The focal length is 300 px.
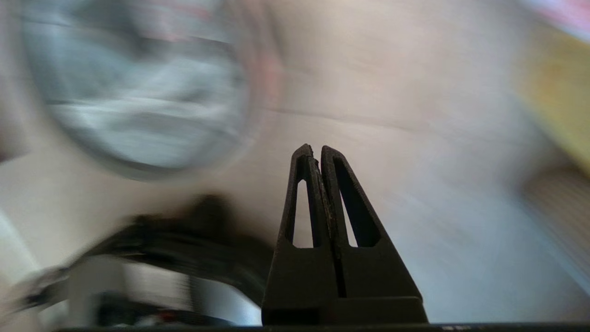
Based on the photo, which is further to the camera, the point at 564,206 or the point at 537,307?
the point at 537,307

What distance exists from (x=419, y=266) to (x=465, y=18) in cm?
51.4

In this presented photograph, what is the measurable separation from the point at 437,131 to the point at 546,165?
20.7cm

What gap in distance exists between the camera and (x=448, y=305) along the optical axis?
71.1 centimetres

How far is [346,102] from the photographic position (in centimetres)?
54.6

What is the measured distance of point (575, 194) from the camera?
47.4 centimetres

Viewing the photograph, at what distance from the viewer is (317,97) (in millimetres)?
506

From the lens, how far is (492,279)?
66.3 centimetres

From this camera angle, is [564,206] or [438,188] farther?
[438,188]

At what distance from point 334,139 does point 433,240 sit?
0.32m

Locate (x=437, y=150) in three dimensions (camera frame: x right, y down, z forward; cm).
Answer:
(26.7, -2.9, 56.1)

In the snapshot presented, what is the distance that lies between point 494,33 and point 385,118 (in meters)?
0.21

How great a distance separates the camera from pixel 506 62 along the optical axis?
477mm

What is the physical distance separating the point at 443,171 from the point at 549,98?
7.76 inches

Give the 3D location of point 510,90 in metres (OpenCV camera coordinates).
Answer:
(0.359, -0.127, 0.493)

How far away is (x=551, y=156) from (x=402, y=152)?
0.26 m

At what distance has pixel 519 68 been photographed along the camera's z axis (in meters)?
0.48

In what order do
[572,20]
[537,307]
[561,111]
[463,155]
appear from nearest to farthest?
[572,20] → [561,111] → [463,155] → [537,307]

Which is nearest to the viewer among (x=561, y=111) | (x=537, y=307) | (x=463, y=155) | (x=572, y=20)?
(x=572, y=20)

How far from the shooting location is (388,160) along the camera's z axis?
0.59 meters

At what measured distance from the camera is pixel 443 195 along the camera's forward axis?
0.60m

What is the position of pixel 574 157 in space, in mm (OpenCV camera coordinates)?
(493, -14, 521)
